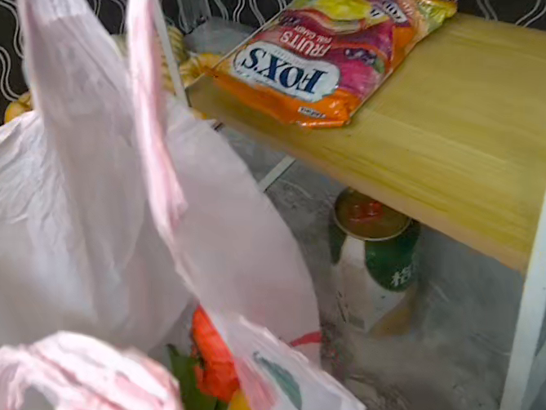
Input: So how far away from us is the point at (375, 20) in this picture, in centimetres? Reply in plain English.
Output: The depth is 42.4 centimetres.
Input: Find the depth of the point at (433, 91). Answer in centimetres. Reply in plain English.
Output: About 41.9 centimetres from the camera.
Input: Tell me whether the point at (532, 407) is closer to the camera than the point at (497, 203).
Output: No.
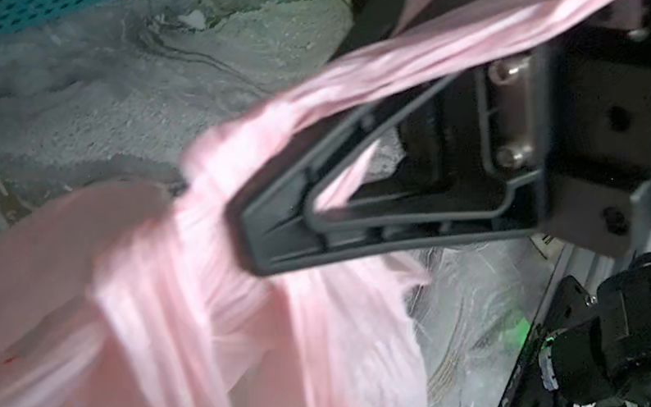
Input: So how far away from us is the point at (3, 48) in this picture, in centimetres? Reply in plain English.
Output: The depth is 41.7 centimetres.
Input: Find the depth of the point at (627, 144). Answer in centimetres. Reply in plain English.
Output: About 12.1 centimetres from the camera.
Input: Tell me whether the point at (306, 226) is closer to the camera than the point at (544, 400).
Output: Yes.
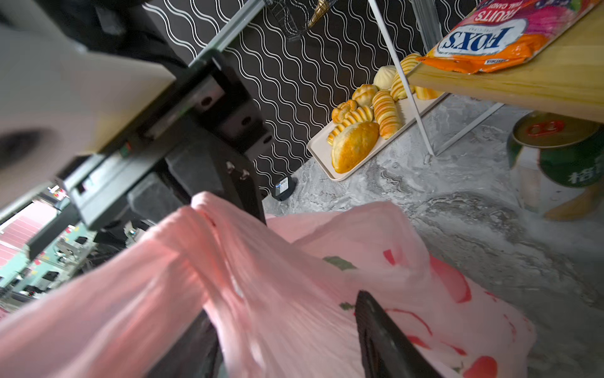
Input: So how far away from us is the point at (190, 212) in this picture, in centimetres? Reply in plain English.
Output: The depth is 9.1 centimetres.
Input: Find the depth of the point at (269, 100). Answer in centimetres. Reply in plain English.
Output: About 64.2 centimetres from the camera.
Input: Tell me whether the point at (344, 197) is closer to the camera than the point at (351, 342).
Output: No.
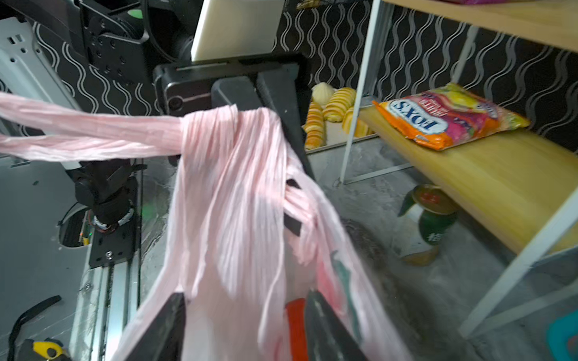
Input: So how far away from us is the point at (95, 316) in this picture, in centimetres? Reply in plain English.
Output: The depth is 35.5 centimetres.
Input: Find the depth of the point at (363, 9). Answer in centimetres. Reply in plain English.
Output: About 78.0 centimetres from the camera.
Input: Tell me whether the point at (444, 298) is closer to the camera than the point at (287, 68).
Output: No.
